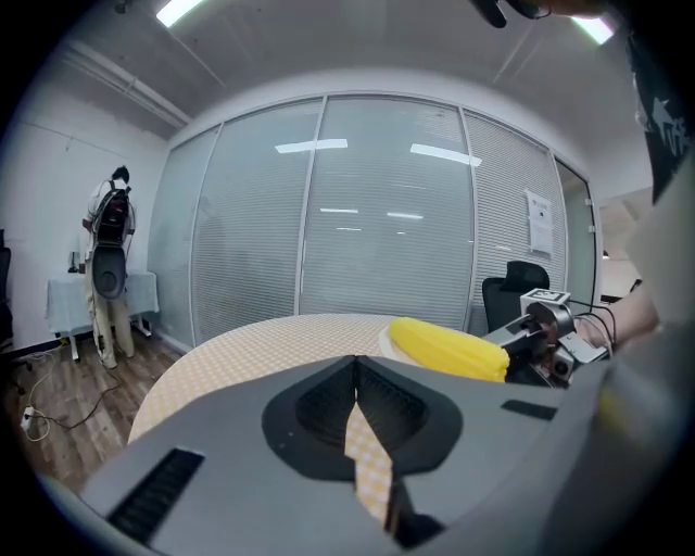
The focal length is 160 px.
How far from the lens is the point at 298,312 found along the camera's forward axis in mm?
1007

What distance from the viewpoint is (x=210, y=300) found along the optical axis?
108.9 centimetres

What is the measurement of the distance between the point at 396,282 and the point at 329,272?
407 mm

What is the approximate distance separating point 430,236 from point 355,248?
457 mm

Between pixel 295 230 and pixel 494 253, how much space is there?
1301 millimetres

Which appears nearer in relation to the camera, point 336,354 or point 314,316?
point 336,354

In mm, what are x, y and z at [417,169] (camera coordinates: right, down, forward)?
(433, -686, 891)

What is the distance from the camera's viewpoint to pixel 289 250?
100.0cm

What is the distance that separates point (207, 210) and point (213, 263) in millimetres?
464

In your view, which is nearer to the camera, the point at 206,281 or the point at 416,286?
the point at 416,286

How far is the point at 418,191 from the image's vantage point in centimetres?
89.9

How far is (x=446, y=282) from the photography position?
0.91 meters

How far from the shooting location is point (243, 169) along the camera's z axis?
1010 mm

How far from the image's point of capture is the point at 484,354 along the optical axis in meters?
0.11

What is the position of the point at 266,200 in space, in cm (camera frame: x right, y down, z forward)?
(-57.3, -53.4, 100.1)

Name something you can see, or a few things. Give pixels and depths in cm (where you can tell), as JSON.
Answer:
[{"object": "corn", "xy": [447, 349], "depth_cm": 13.8}, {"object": "person", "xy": [108, 261]}]

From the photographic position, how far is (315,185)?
0.96 metres

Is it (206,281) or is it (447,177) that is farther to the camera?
(206,281)
